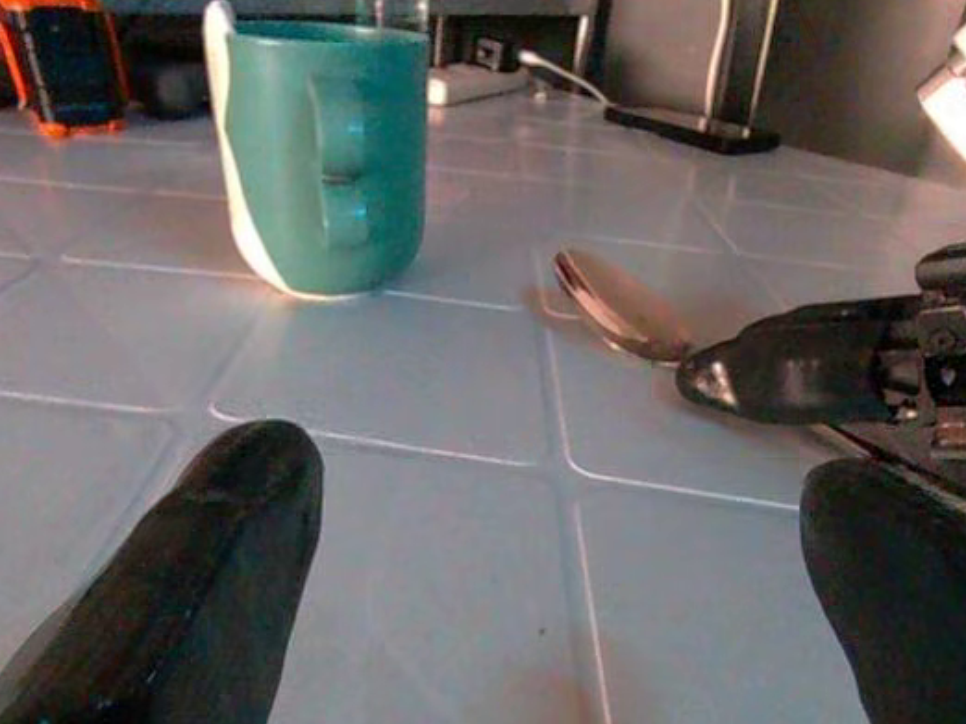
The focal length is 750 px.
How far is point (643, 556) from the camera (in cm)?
18.3
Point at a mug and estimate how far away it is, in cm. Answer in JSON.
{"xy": [317, 160], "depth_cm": 25.4}
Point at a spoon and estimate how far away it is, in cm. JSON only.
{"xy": [615, 308], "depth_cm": 27.1}
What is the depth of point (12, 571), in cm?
16.5
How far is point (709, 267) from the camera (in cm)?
36.1
